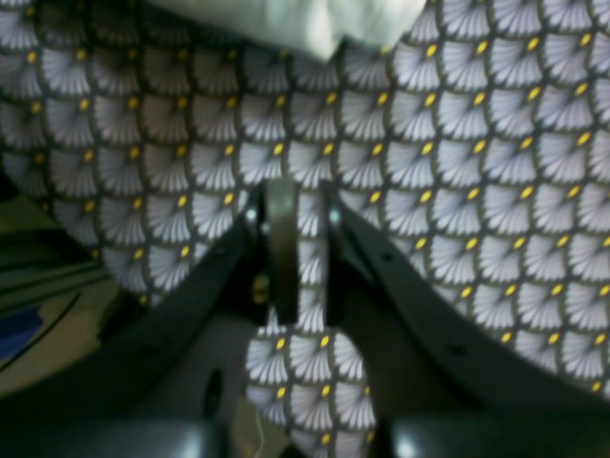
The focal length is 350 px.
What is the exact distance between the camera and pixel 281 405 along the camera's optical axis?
205 millimetres

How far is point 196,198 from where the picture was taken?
20.0 centimetres

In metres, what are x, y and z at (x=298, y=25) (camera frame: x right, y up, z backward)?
(-0.003, 0.107, -0.183)

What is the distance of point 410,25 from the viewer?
0.632 feet

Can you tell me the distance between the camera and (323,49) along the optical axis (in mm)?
189

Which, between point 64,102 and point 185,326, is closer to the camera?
point 185,326

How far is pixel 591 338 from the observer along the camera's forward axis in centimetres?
20.5

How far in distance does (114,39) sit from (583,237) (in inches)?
11.50

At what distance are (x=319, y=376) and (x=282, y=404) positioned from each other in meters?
0.028

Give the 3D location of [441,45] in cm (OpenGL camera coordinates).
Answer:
(7.6, 10.2, -19.4)

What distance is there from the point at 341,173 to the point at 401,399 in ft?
0.476

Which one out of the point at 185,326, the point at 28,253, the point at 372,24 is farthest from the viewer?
the point at 28,253

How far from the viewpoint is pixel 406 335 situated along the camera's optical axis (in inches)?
2.43

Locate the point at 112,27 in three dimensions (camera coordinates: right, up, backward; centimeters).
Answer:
(-10.9, 11.4, -19.6)

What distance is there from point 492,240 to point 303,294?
0.113m

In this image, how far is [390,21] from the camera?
18.3cm

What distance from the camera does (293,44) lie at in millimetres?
189

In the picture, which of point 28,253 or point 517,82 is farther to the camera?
point 28,253

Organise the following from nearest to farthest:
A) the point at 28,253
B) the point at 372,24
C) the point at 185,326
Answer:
1. the point at 185,326
2. the point at 372,24
3. the point at 28,253

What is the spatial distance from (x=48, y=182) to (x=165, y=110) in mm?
80

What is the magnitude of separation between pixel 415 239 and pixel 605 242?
0.111 m

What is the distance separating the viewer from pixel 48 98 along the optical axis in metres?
0.200
